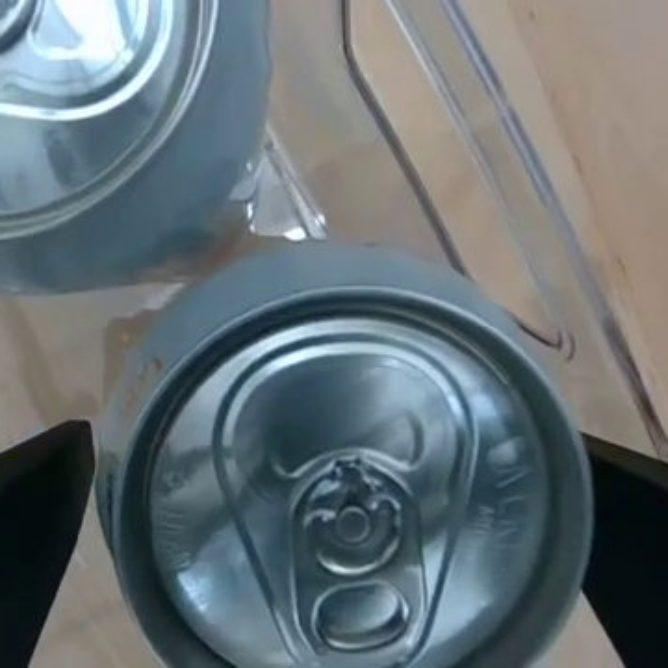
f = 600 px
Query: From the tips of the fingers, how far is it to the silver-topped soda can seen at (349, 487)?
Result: My estimate: 1.4 in.
